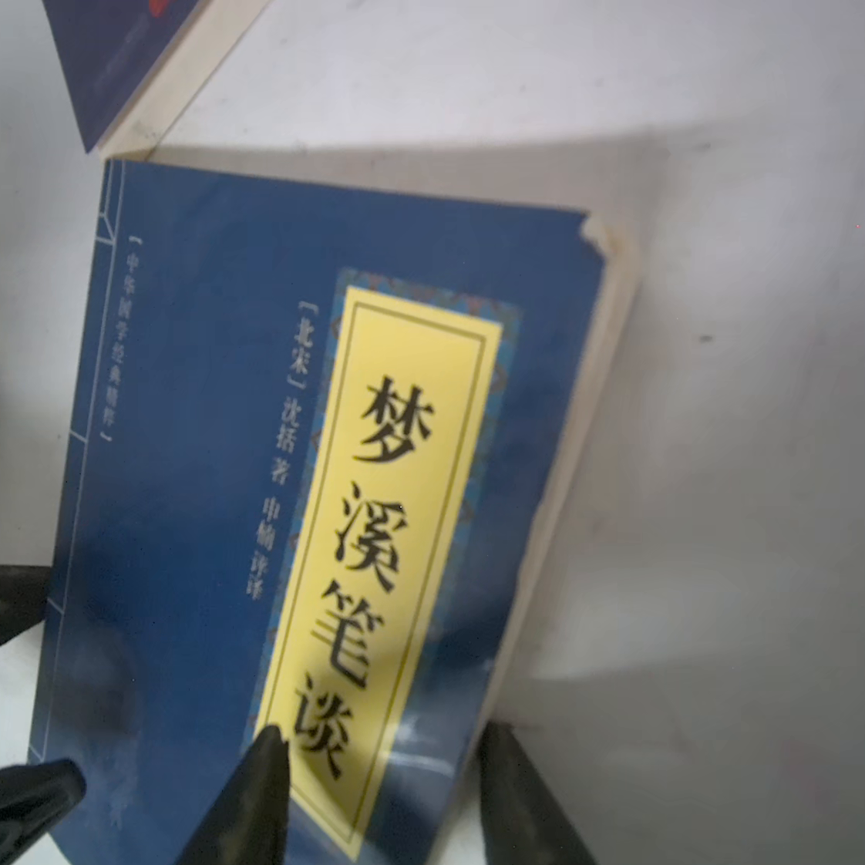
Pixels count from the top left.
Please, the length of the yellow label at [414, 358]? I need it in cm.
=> 9.4
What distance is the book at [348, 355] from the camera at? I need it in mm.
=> 94
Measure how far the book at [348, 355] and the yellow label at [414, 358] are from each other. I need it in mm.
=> 13
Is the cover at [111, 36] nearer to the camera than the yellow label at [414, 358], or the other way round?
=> yellow label
